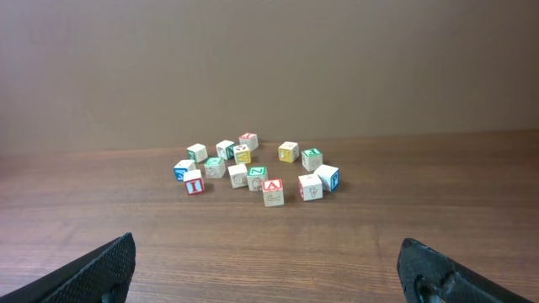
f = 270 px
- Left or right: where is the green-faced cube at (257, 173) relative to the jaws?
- left
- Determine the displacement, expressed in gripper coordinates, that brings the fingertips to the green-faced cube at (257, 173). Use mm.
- 18 mm to the left, 154 mm down and 330 mm forward
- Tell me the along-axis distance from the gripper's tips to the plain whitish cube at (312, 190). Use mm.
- ~282 mm
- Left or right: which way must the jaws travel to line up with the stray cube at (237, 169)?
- left
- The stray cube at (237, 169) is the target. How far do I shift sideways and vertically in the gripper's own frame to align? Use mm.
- 54 mm to the left and 158 mm down
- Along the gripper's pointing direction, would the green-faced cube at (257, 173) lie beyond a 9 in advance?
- yes
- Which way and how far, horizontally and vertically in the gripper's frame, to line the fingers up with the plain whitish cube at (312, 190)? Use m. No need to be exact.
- 0.07 m to the right and 0.16 m down
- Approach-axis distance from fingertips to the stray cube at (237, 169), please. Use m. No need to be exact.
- ~0.35 m
